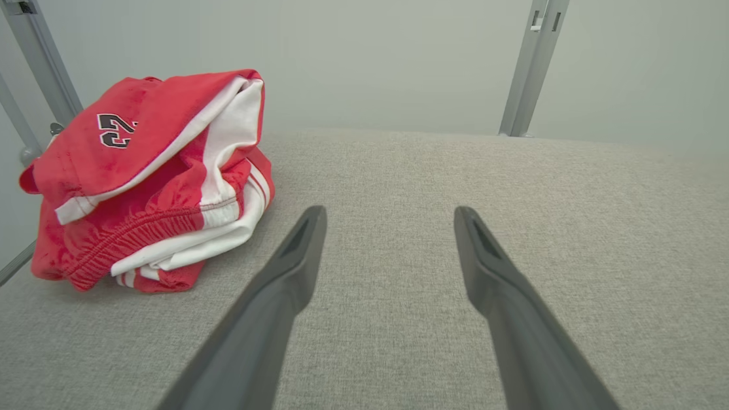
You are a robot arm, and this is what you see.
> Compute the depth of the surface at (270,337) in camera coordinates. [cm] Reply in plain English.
Maybe 6.9 cm.
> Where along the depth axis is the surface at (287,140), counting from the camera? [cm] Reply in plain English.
41.0 cm.
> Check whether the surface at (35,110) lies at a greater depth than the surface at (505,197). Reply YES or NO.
YES
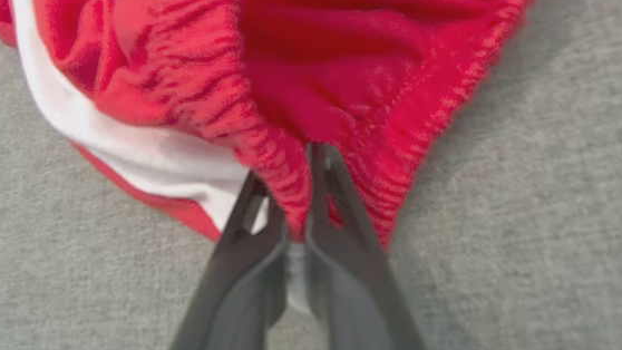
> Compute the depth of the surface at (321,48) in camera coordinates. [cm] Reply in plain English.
Maybe 11.2 cm.
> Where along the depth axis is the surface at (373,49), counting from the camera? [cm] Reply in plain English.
11.2 cm.
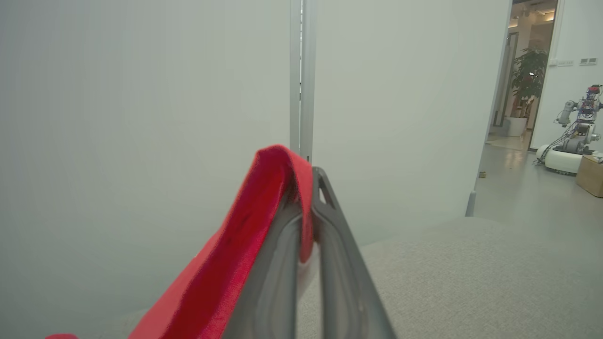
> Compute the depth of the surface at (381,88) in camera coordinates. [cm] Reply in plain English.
Maybe 76.0 cm.
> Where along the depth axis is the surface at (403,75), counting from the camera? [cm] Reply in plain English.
78.9 cm.
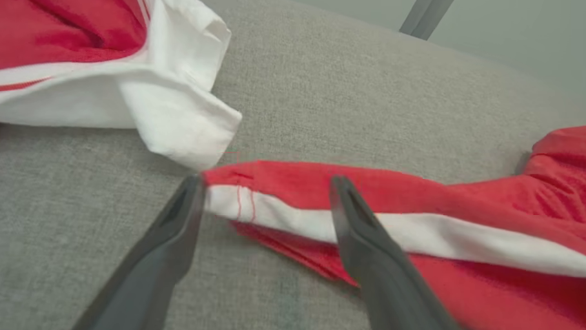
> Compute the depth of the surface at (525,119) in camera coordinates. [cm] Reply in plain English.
Maybe 28.6 cm.
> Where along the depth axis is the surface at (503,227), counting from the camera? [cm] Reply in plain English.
13.4 cm.
